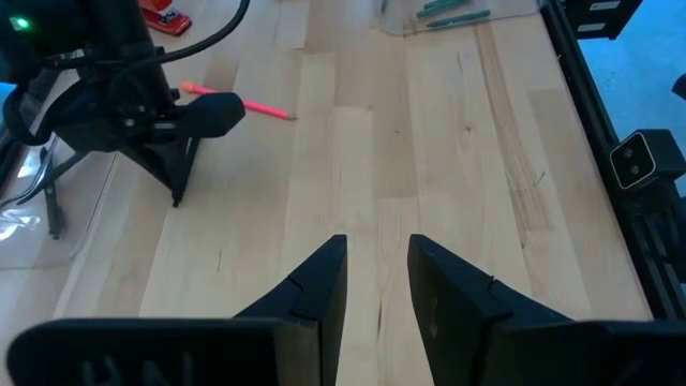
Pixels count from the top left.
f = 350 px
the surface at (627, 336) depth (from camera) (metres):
0.04
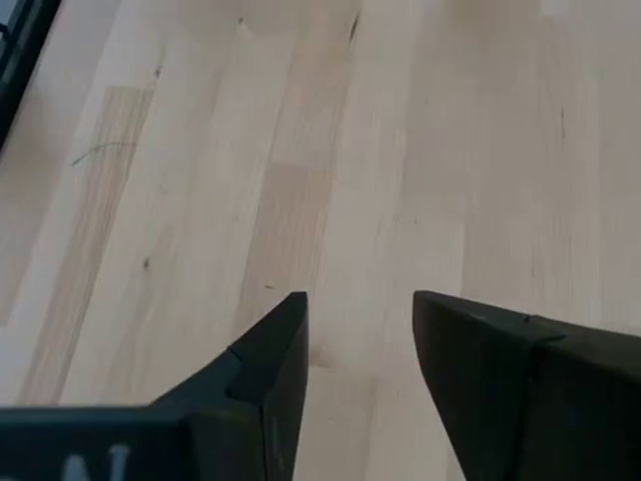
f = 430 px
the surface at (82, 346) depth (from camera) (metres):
0.27
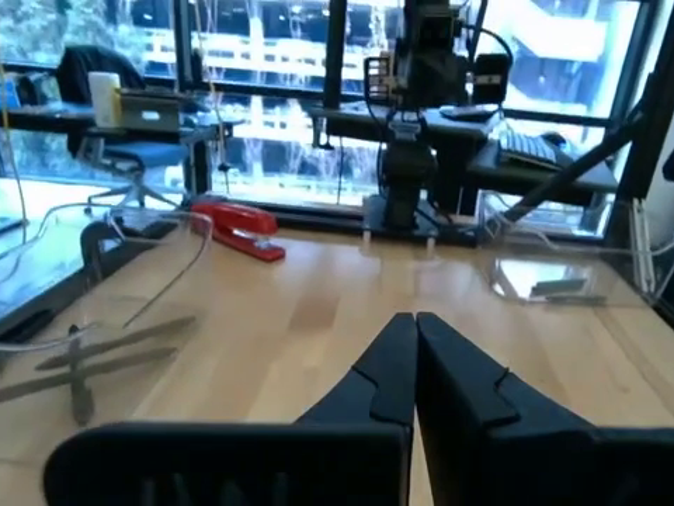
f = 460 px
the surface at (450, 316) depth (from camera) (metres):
0.54
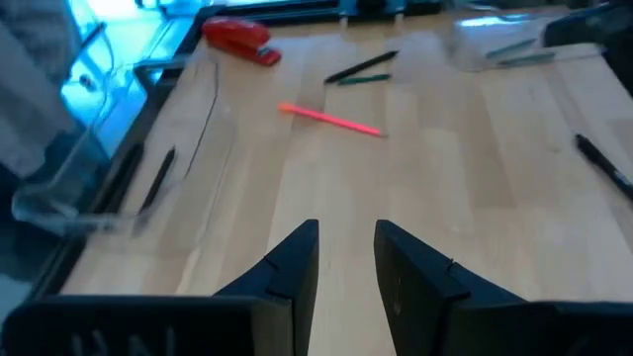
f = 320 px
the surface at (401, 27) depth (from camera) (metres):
0.61
